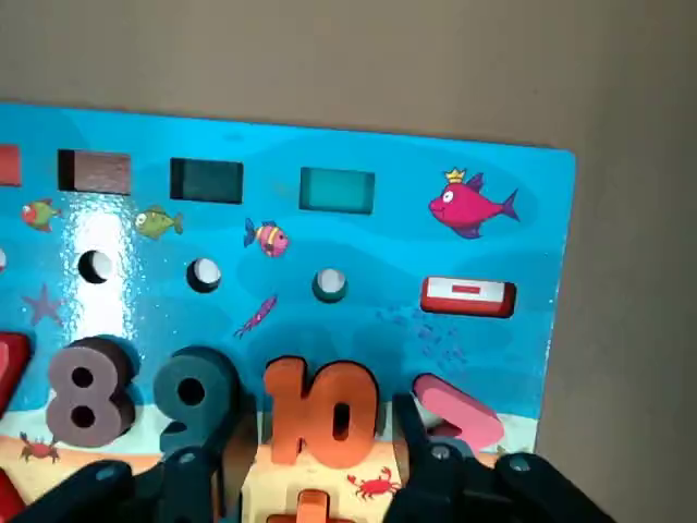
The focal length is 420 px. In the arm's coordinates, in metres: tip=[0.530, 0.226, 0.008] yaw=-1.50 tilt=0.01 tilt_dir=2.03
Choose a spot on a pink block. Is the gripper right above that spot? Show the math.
Pink block: pixel (477, 425)
Spot straight below the gripper: (326, 411)
Offset right in the picture: about 0.055 m
Offset up in the picture: about -0.004 m
Picture right, in the arm's axes = (cos(yaw), sin(yaw)) = (cos(-1.50), sin(-1.50)) = (0.071, -0.997)
Picture up, in the arm's axes = (-sin(yaw), cos(yaw)) = (0.997, 0.071)
Move = offset right * picture right + offset up * picture up = 0.055 * (0.071, -0.997) + (-0.004) * (0.997, 0.071) = (0.000, -0.055) m
Goal = tip + move = (0.530, 0.226) + (0.000, -0.055) = (0.530, 0.171) m
Length of the move = sqrt(0.000^2 + (-0.055)^2) = 0.055 m
Lined up (within 0.02 m)? 0.055 >= 0.02, so no
